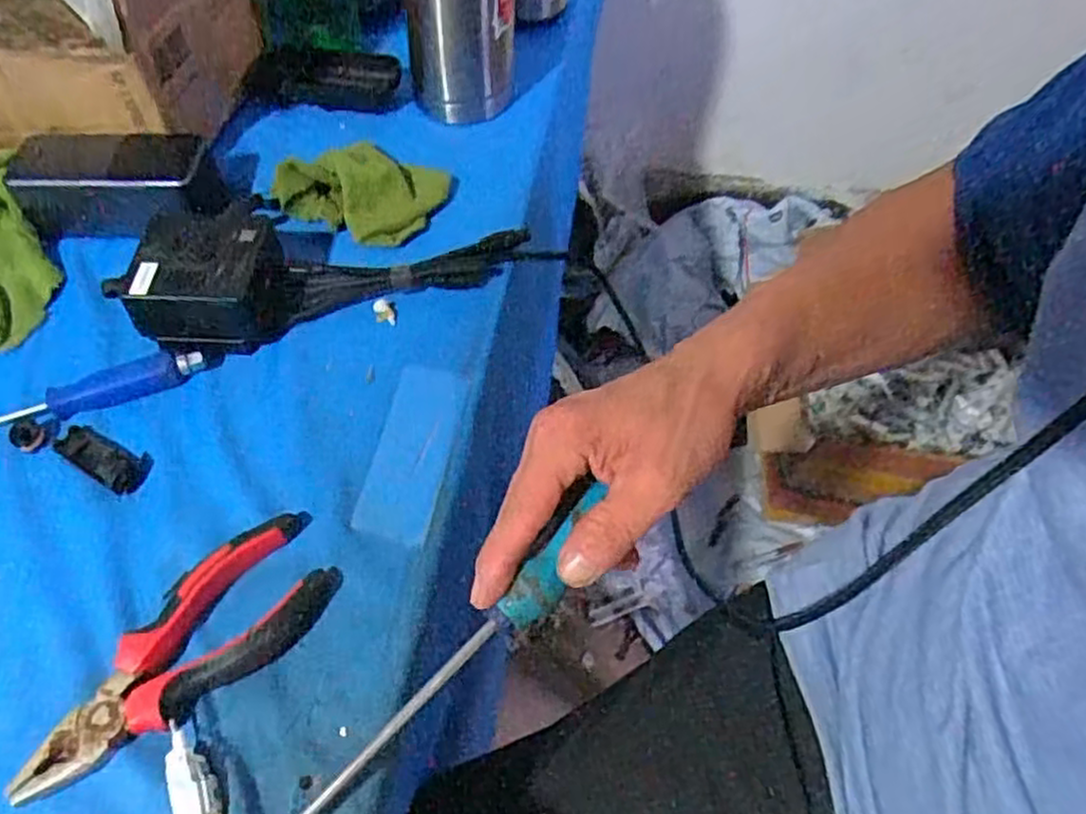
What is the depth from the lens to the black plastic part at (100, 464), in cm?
42.6
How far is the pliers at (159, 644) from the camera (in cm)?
35.4
